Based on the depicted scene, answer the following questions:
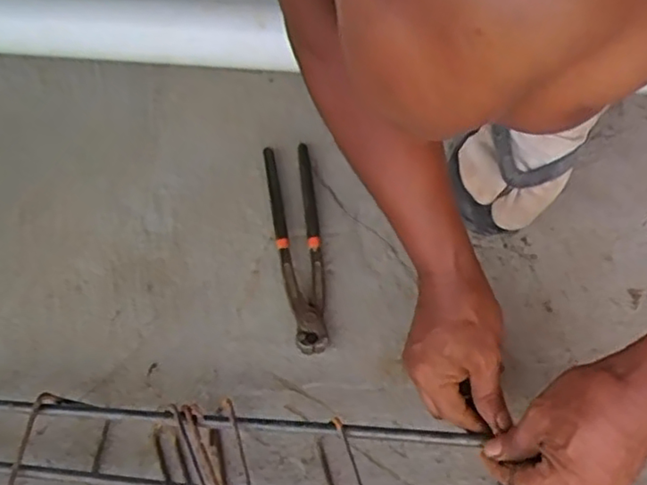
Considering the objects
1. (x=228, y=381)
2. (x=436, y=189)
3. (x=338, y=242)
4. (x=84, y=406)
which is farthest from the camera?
(x=338, y=242)

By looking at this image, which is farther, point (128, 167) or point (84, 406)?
point (128, 167)

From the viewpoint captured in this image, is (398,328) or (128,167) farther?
(128,167)

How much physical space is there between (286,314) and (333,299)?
0.151ft

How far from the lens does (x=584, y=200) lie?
2.094 feet

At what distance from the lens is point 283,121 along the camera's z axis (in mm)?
687

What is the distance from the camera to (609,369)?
0.383m

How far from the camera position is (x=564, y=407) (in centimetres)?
39.0

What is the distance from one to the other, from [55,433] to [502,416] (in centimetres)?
37.9

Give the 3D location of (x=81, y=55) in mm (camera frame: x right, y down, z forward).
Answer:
(-294, -227, 759)

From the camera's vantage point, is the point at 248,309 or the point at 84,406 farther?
the point at 248,309

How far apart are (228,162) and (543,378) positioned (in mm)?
375

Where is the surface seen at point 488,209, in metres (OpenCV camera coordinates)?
(0.159, -0.032, 0.619)

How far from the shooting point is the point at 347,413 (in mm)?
549

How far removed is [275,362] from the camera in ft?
1.882

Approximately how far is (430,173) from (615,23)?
8.25 inches

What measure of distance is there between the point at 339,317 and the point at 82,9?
1.449 feet

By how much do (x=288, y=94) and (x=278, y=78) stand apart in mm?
28

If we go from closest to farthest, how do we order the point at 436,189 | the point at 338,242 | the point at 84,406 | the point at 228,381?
the point at 436,189
the point at 84,406
the point at 228,381
the point at 338,242

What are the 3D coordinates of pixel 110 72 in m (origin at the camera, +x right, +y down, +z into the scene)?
(-0.257, -0.204, 0.752)

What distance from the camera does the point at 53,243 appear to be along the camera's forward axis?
0.629 m

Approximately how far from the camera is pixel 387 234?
2.041 feet

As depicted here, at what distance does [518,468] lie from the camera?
0.413 meters
